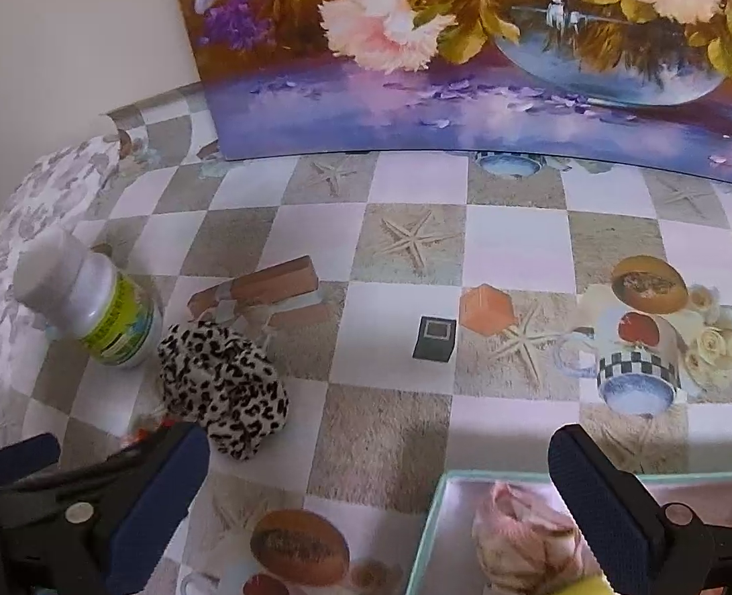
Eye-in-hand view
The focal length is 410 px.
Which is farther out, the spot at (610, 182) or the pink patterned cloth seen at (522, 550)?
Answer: the spot at (610, 182)
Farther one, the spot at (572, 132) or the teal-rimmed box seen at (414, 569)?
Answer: the spot at (572, 132)
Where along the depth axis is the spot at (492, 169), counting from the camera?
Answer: approximately 27.0 centimeters
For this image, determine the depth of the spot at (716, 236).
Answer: approximately 20.6 centimeters
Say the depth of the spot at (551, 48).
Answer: approximately 21.2 centimeters
